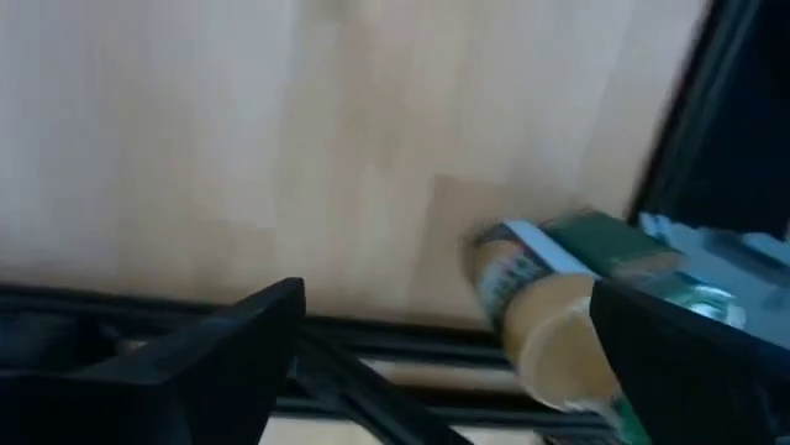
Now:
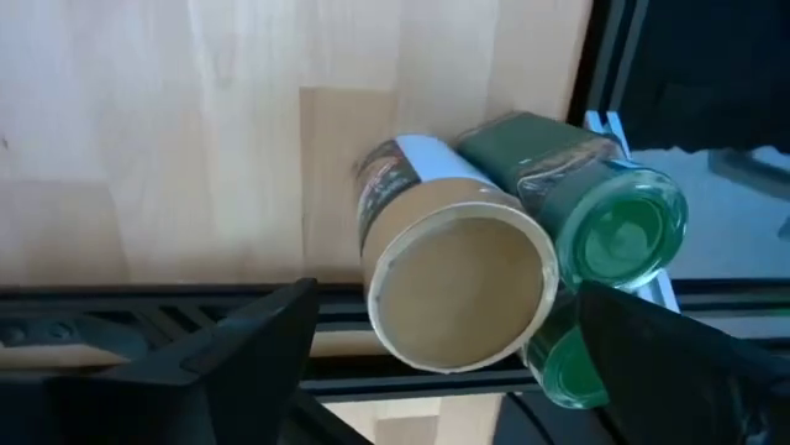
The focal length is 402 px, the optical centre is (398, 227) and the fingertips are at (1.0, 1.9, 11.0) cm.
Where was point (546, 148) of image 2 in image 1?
[630, 252]
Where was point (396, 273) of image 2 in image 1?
[548, 351]
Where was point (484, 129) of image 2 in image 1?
[567, 221]
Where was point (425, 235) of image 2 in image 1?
[567, 319]
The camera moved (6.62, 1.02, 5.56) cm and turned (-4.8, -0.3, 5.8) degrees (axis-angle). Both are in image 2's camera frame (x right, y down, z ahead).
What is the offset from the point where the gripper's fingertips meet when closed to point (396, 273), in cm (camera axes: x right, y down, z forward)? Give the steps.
In image 1: (548, 351)
Lens distortion: small
Corrected for the turn = (548, 351) rotated by (4.8, 0.3, -5.8) degrees = (557, 300)
Disparity in x = 557 - 396 = 161 px
Pixels from centre = 557 - 398 = 159 px
Depth = (focal length × move right - pixels from centre × move ahead) / disparity = (402 × 6.62 - 159 × 5.56) / 161 = (2661.24 - 884.04) / 161 = 1777.2 / 161 = 11.0 cm
Right of the camera = (x - centre x) × depth / focal length = (396 - 398) × 11.0 / 402 = -0.1 cm
Down from the camera = (y - centre y) × depth / focal length = (273 - 227) × 11.0 / 402 = 1.3 cm
Offset = (right, down, depth) - fingertips = (-0.1, 1.3, 11.0) - (1.0, 1.9, 11.0) = (-1.1, -0.6, 0.0) cm
Would closing now pinch that exact spot? yes
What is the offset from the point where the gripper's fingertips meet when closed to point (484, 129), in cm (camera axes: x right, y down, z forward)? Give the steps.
In image 1: (567, 221)
Lens distortion: small
Corrected for the turn = (567, 221) rotated by (4.8, 0.3, -5.8) degrees = (567, 170)
Disparity in x = 567 - 484 = 83 px
Pixels from centre = 567 - 398 = 169 px
Depth = (focal length × move right - pixels from centre × move ahead) / disparity = (402 × 6.62 - 169 × 5.56) / 83 = (2661.24 - 939.64) / 83 = 1721.6 / 83 = 20.7 cm
Right of the camera = (x - centre x) × depth / focal length = (484 - 398) × 20.7 / 402 = 4.4 cm
Down from the camera = (y - centre y) × depth / focal length = (129 - 227) × 20.7 / 402 = -5.0 cm
Offset = (right, down, depth) - fingertips = (4.4, -5.0, 20.7) - (1.0, 1.9, 11.0) = (3.4, -6.9, 9.7) cm
Would closing now pinch that exact spot? no
